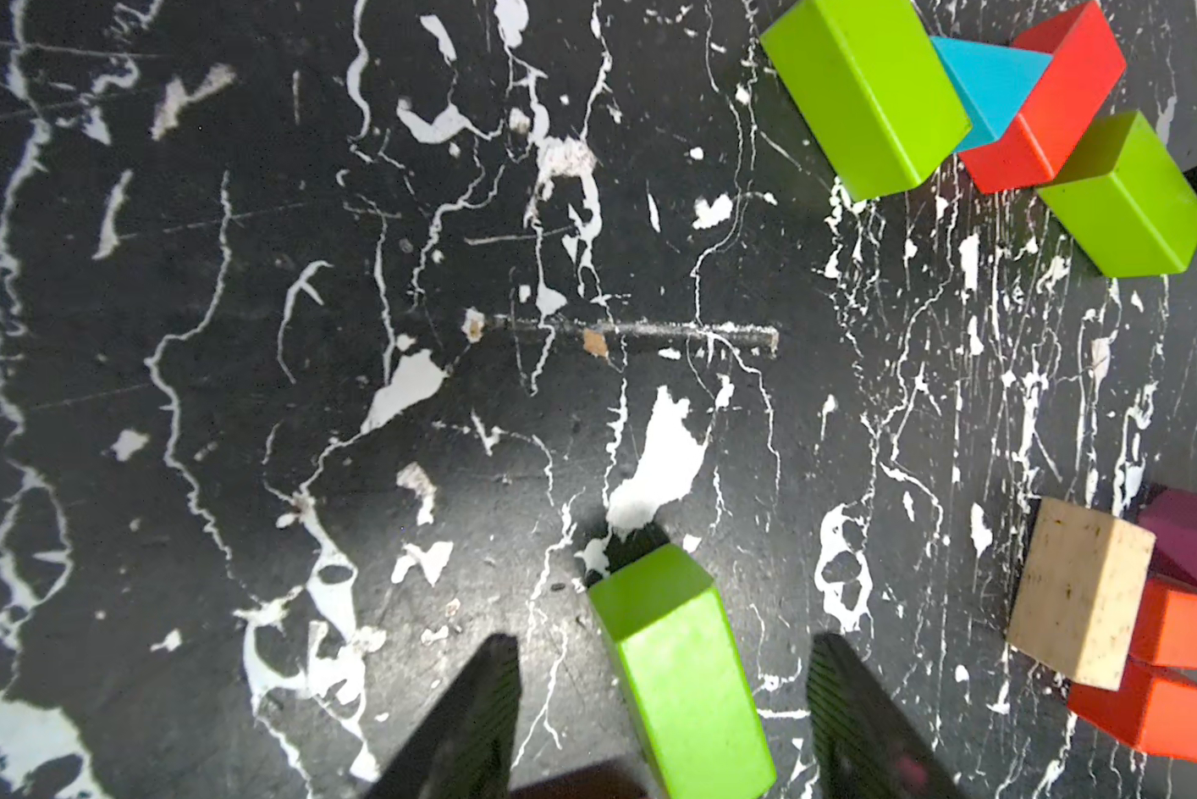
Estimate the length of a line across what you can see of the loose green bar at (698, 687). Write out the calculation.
Physical size ≈ 3.1 cm
Edge pixels: (629, 712), (744, 672)
Apparent size = sqrt((744 - 629)^2 + (712 - 672)^2) = 122 px
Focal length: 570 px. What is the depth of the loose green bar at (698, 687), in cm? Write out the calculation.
Distance from the camera = focal length * physical size / apparent size = 570 * 3.1 / 122 = 14.5 cm
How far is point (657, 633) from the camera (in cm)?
14.0
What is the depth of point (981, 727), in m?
0.230
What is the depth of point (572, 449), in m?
0.159
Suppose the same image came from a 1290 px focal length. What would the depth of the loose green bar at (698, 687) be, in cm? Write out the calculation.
Distance from the camera = focal length * physical size / apparent size = 1290 * 3.1 / 122 = 32.8 cm
